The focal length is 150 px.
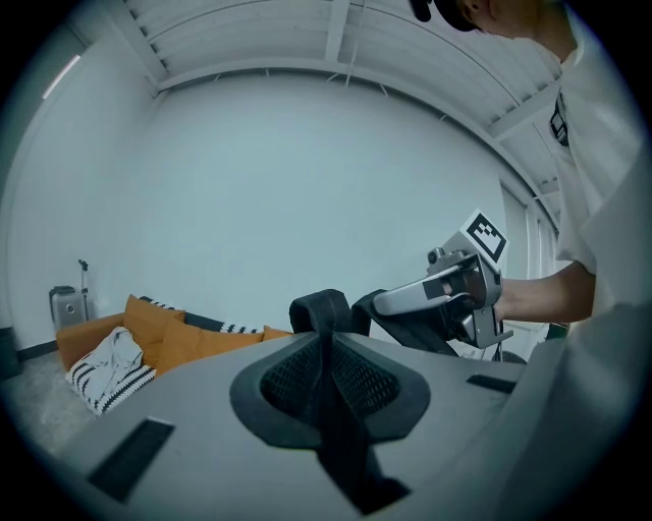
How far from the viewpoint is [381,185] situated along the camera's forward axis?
40.33 inches

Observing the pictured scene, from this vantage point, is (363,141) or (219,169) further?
(363,141)

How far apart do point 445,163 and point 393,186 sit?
770mm

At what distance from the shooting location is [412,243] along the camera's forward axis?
102.8 cm

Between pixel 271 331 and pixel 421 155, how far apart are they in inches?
69.49

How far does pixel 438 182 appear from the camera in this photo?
3.617 feet

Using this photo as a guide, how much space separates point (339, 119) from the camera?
1016 millimetres

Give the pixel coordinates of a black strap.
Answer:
(322, 310)

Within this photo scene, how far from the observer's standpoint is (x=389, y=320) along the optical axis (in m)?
0.16

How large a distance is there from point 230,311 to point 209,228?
559 millimetres

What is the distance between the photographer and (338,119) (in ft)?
3.33

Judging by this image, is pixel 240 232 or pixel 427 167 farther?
pixel 427 167

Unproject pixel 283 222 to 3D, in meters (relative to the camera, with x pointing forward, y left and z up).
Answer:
(0.924, 0.267, 0.230)

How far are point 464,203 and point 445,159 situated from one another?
0.47 metres

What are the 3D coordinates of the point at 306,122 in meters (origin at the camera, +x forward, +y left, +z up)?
(0.979, 0.164, 1.082)

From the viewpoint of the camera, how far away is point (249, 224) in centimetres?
89.7

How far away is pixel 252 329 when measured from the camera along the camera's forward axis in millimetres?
848
